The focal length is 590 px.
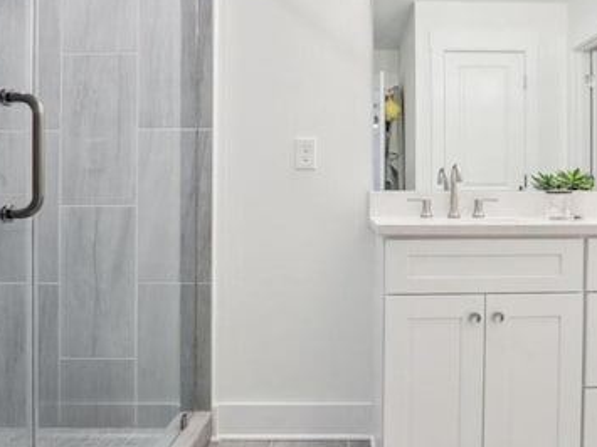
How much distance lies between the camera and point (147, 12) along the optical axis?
1808 millimetres

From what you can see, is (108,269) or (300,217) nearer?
(108,269)

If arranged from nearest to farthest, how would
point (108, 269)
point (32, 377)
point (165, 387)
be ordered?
point (32, 377) → point (108, 269) → point (165, 387)

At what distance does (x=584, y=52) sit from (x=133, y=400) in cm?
198

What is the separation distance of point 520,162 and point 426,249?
762 millimetres

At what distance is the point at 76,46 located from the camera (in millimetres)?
1446

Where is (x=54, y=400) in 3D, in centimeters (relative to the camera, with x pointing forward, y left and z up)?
(138, 54, -39)

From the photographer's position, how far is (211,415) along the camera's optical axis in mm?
2249

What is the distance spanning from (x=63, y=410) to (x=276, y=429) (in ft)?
3.39

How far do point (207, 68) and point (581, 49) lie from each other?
4.63 feet

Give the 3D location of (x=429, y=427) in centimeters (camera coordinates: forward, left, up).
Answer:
(166, -38, -58)

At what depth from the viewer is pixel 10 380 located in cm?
123

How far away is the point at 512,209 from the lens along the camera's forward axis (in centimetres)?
217

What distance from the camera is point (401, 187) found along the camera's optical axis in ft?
7.26

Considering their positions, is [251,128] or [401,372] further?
[251,128]

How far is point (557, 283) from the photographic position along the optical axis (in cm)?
164

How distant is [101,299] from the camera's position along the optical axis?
1.59 meters

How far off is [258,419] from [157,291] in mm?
714

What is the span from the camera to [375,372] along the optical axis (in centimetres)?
197

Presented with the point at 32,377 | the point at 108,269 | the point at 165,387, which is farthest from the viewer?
the point at 165,387

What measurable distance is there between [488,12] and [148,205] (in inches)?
56.3

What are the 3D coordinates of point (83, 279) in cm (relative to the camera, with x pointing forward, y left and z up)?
(151, 52, -14)

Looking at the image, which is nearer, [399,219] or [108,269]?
[108,269]
